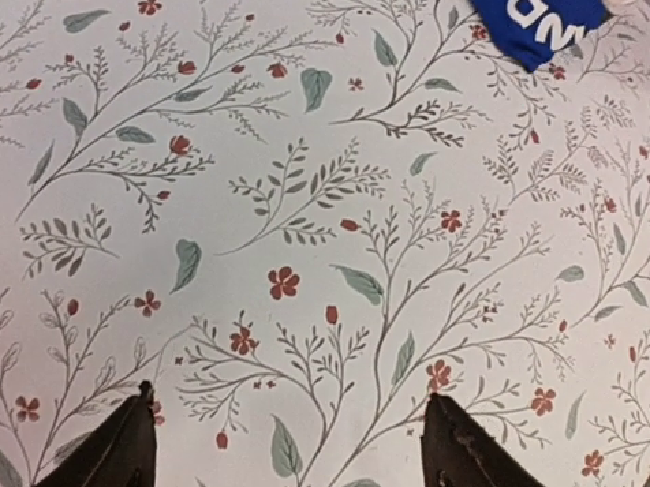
The forward distance from the fingertips along the gripper's pointing direction to the bare floral table cover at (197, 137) is 0.179 m.
The left/right displacement of the bare floral table cover relative to the tool tip is 0.051 m left.
